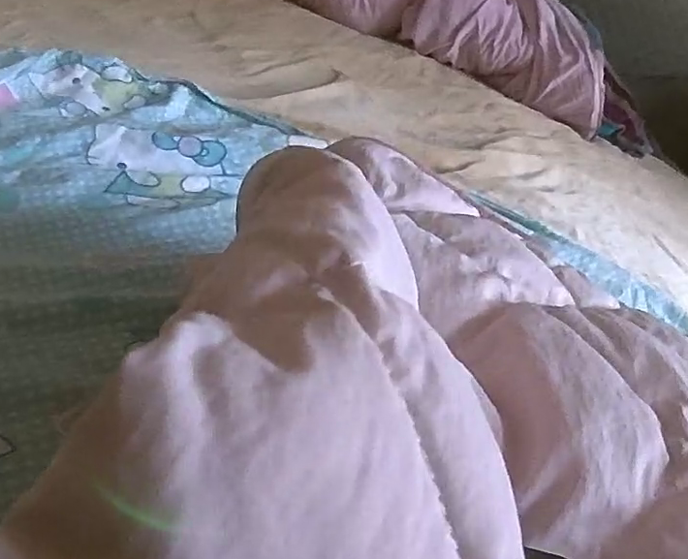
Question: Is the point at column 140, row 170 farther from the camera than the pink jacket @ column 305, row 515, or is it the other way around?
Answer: the point at column 140, row 170

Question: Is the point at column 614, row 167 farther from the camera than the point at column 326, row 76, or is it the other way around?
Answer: the point at column 614, row 167

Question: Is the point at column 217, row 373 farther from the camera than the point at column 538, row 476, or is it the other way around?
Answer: the point at column 538, row 476

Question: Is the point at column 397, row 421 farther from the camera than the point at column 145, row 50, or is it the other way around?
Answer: the point at column 145, row 50

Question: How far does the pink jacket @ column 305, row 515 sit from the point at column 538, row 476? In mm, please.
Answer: 72 mm

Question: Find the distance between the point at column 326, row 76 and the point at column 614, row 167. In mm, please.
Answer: 678 mm

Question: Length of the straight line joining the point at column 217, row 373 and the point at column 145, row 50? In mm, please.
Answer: 651 mm

